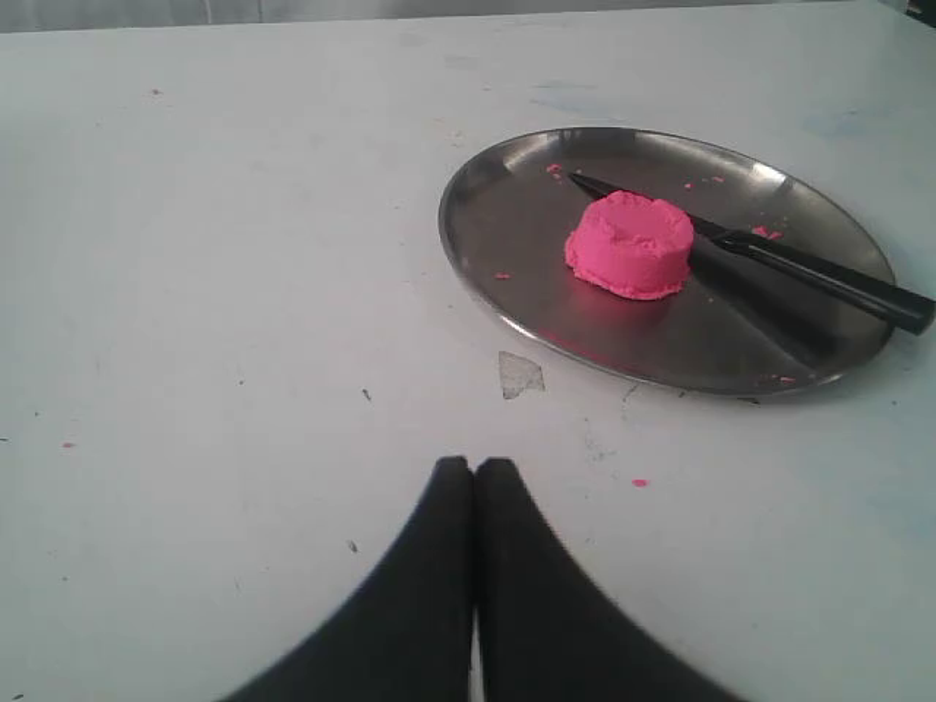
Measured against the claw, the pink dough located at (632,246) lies right.
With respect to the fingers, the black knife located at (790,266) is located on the right.
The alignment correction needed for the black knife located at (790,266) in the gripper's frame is 0.171 m right and 0.038 m down.
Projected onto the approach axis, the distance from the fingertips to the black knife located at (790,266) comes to 0.270 m.
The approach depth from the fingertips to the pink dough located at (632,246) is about 0.253 m.
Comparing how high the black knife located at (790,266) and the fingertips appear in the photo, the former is higher.
